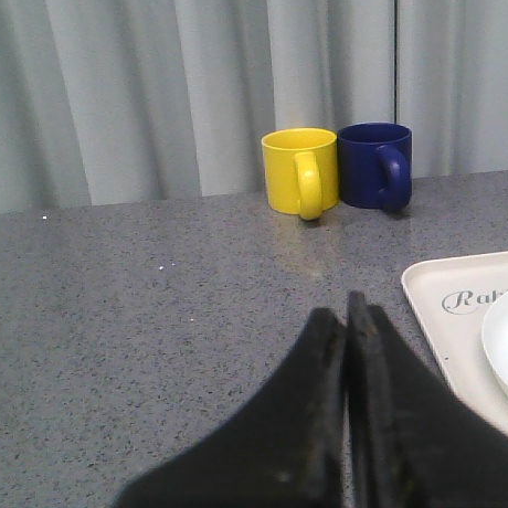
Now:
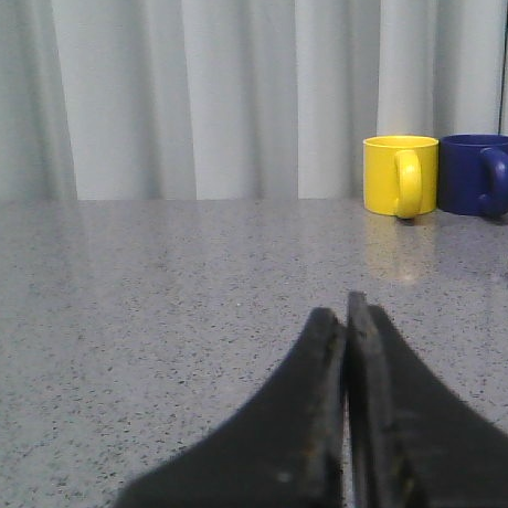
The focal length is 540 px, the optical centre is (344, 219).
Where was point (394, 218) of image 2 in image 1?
[298, 218]
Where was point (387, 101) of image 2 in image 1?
[282, 93]
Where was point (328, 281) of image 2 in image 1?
[233, 312]
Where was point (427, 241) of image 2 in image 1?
[330, 247]
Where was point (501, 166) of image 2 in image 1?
[395, 165]
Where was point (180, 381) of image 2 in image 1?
[89, 465]
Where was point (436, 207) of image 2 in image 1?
[339, 199]
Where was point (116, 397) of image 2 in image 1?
[27, 492]
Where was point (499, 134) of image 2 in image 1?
[395, 122]
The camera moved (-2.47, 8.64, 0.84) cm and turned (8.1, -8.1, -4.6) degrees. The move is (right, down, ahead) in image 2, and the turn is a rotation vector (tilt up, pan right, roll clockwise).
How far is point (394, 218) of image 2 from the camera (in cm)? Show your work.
Match in image 1: (298, 218)
Lens distortion: small
With the camera's turn undone = (298, 218) rotated by (-8.1, 8.1, 4.6) degrees = (372, 294)
Disparity in y = 294 - 218 = 76 px
Pixels from centre = 294 - 219 = 75 px
Depth = (focal length * move down - pixels from centre * move ahead) / disparity = (540 * 8.64 - 75 * 0.84) / 76 = (4665.6 - 63) / 76 = 4602.6 / 76 = 60.6 cm
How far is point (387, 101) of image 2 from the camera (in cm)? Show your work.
Match in image 1: (282, 93)
Lens distortion: small
With the camera's turn undone = (282, 93) rotated by (-8.1, 8.1, 4.6) degrees = (366, 171)
Disparity in y = 171 - 101 = 70 px
Pixels from centre = 171 - 219 = -48 px
Depth = (focal length * move down - pixels from centre * move ahead) / disparity = (540 * 8.64 - (-48) * 0.84) / 70 = (4665.6 - (-40.32)) / 70 = 4705.92 / 70 = 67.2 cm
